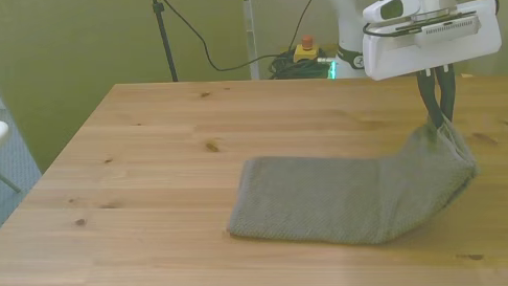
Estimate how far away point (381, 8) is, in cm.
55.9
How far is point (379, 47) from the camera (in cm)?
57.6
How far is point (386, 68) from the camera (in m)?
0.585
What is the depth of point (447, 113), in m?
0.614
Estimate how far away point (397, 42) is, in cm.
58.1
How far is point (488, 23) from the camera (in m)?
0.584
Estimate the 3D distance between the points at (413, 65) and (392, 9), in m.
0.087
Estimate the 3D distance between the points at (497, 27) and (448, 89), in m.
0.108
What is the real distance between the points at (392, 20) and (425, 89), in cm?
11.8
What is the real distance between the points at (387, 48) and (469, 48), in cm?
12.0
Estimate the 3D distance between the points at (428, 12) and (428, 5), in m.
0.008
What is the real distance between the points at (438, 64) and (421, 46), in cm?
3.7
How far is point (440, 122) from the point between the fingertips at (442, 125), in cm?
1.6
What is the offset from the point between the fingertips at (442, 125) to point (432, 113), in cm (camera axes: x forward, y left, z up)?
-0.7, 1.8, 1.8
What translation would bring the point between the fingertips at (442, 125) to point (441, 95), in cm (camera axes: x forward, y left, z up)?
-1.5, 0.7, 4.4
